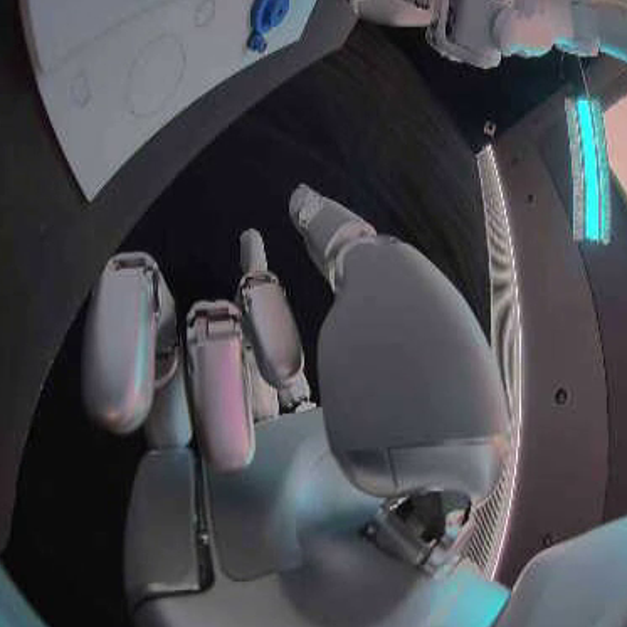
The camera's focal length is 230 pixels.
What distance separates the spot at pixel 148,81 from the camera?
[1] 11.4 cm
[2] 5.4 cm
1
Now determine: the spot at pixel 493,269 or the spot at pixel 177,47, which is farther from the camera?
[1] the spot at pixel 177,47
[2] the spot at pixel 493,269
2
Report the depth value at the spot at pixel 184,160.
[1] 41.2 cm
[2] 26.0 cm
2
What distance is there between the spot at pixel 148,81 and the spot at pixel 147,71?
0.9 cm
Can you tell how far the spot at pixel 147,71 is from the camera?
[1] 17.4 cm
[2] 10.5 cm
2
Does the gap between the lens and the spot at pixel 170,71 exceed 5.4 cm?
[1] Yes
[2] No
1
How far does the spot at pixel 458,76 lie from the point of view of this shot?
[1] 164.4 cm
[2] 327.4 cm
1
